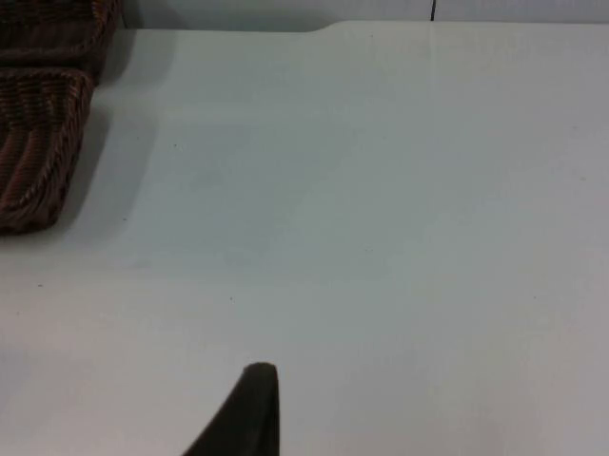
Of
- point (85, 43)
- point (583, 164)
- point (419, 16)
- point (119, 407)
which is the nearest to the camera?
point (119, 407)

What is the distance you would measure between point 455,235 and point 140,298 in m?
0.269

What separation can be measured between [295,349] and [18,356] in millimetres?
208

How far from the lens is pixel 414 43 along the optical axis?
2.278ft

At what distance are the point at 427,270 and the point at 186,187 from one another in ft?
0.779

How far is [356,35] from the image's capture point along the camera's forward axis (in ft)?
2.327

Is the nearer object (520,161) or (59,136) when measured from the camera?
(59,136)

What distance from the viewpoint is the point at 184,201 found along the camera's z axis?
0.538 m

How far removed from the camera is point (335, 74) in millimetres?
659

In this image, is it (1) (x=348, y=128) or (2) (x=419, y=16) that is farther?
(2) (x=419, y=16)

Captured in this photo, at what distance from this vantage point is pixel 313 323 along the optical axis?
0.448 meters

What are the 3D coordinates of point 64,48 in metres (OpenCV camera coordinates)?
(-0.240, -0.197, 0.588)

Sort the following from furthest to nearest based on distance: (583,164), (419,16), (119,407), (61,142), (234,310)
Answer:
(419,16)
(583,164)
(61,142)
(234,310)
(119,407)

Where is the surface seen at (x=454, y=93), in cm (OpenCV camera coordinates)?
(16.3, -16.3, 62.8)

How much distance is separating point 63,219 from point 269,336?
0.230 meters

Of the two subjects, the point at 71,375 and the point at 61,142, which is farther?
the point at 61,142

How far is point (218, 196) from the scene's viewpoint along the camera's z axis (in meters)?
0.542

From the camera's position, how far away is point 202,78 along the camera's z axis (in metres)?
0.663

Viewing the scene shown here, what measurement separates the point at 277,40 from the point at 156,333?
0.420 m

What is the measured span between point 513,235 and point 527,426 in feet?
0.560

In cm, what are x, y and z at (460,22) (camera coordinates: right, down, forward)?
(19.3, -27.4, 71.9)

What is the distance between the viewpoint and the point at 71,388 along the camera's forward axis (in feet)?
1.383

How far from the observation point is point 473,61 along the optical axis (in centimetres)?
66.6
